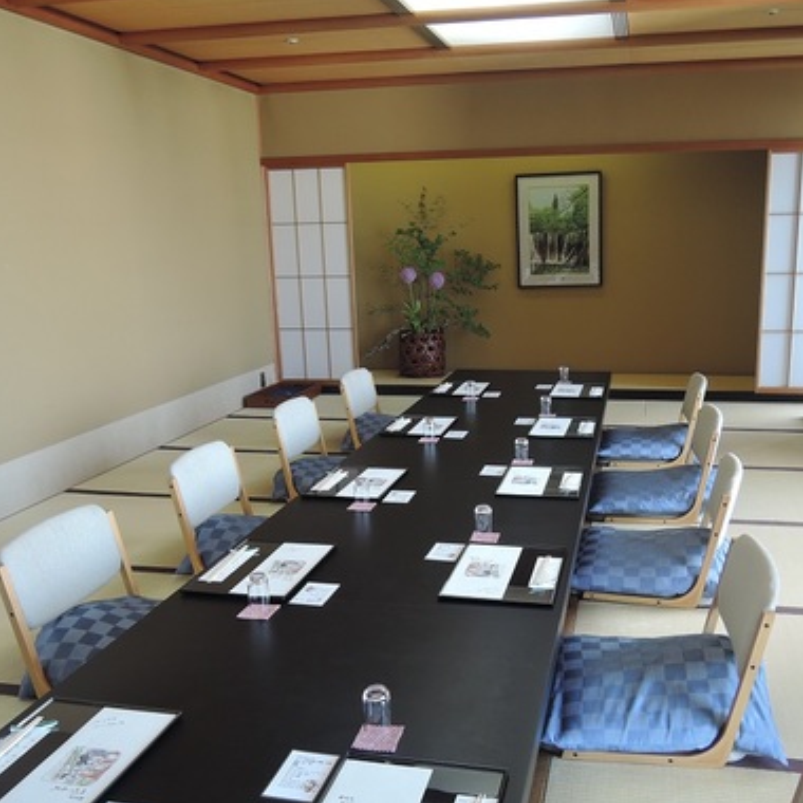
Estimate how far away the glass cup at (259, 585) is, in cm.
223.3
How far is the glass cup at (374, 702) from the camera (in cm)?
165.3
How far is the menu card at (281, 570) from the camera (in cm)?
243.4
